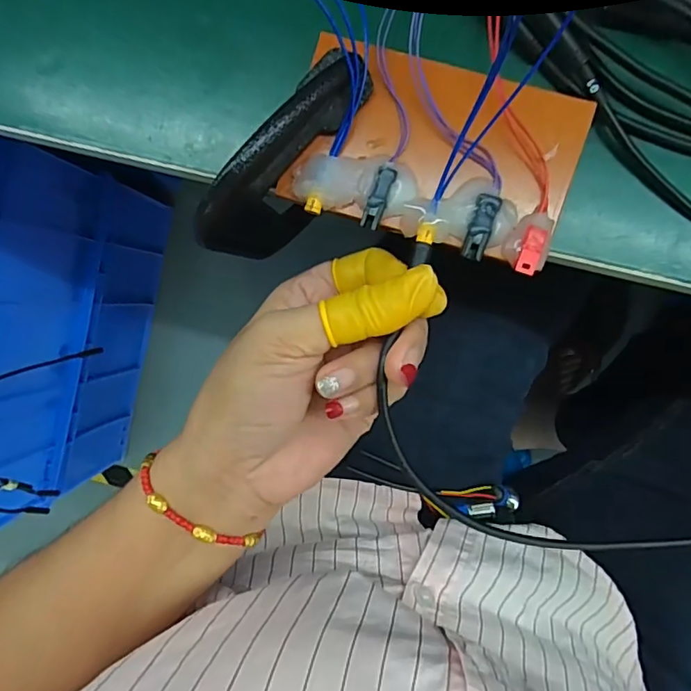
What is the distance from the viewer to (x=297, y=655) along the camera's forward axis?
19.8cm

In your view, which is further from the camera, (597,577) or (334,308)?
(597,577)

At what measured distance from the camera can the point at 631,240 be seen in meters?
0.23

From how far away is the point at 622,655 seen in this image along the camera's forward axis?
346 millimetres

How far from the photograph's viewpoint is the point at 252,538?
0.25 meters

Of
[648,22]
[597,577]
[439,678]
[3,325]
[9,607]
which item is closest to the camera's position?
[439,678]

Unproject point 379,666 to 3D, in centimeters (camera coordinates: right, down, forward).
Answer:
(1.3, 12.0, 19.9)

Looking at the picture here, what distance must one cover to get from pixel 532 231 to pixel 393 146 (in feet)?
0.22

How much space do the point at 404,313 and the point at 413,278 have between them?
0.01 meters

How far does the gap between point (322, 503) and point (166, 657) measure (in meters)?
0.16

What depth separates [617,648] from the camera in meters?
0.34

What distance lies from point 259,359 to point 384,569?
0.17m

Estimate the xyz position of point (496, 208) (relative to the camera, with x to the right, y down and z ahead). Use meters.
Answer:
(0.062, -0.056, 0.219)

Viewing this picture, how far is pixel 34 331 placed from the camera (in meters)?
0.72

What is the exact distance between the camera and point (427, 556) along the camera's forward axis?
310 millimetres

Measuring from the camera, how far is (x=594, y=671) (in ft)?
1.01

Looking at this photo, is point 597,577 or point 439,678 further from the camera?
point 597,577

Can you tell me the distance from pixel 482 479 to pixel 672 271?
0.21 metres

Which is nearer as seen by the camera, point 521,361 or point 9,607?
point 9,607

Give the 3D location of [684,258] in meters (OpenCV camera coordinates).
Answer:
(0.144, -0.037, 0.226)

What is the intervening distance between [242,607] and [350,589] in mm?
49

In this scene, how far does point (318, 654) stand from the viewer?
0.20m

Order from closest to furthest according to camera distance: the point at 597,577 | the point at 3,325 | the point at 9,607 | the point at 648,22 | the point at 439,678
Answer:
1. the point at 439,678
2. the point at 648,22
3. the point at 9,607
4. the point at 597,577
5. the point at 3,325
